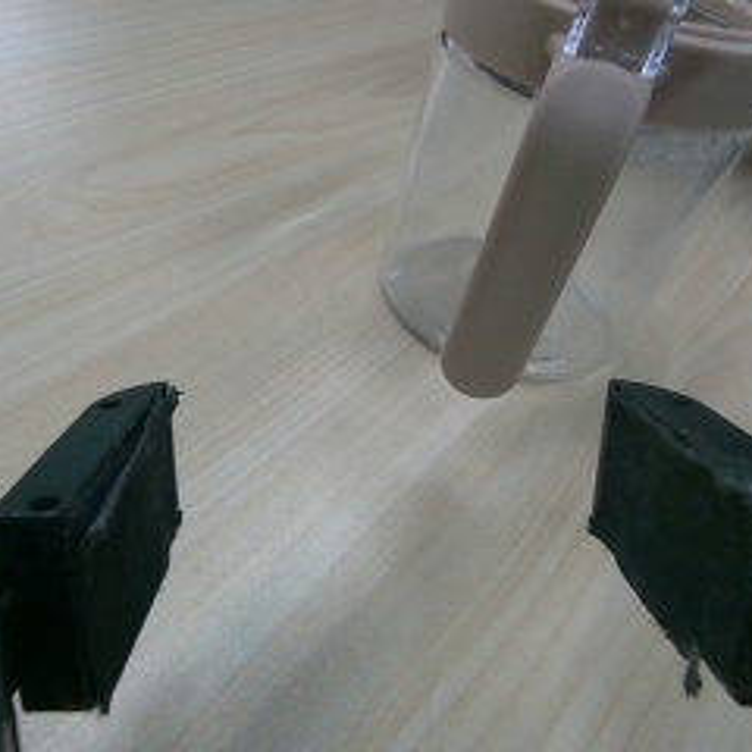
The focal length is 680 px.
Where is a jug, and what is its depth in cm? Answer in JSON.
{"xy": [600, 101], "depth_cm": 11.1}
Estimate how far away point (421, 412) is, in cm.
17.5
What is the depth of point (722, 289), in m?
0.247
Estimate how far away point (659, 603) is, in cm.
8.5
